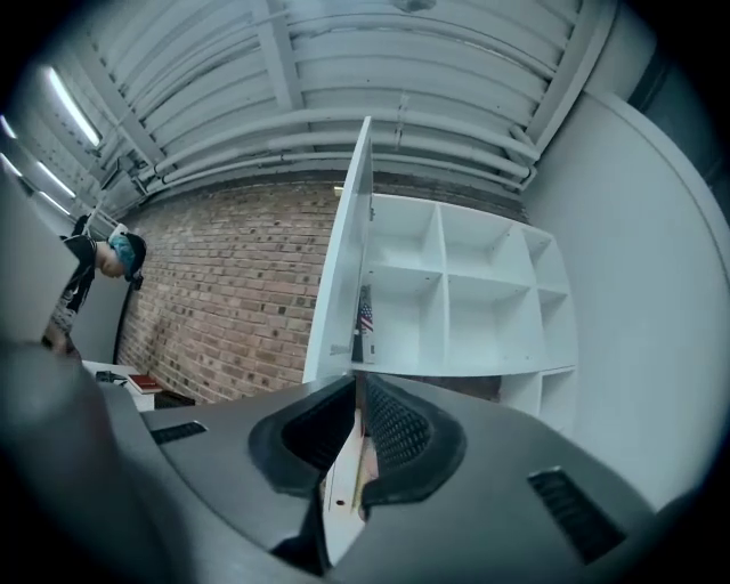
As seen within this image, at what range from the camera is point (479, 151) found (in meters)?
0.81

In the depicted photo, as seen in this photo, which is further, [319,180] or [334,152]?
[319,180]

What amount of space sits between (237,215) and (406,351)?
1385mm

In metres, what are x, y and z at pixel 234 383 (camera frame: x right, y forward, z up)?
(-0.637, 0.676, -0.462)

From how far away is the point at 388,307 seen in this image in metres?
0.66

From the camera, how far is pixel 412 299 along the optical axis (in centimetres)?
65.7

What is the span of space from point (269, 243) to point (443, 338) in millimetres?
1006

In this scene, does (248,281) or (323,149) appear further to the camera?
(323,149)

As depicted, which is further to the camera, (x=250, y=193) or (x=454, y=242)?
(x=250, y=193)

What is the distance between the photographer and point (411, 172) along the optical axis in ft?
3.75

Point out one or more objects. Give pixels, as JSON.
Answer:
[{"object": "door", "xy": [351, 264]}]

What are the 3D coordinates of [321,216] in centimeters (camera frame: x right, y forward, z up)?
(-25.8, 99.4, 45.6)

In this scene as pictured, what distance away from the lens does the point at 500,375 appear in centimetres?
68.0

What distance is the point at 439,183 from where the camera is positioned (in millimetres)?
1114

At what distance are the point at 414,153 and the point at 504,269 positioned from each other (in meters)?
0.96

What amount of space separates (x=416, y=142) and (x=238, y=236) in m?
1.29

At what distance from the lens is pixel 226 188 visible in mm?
1157

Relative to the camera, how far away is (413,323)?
64.0cm
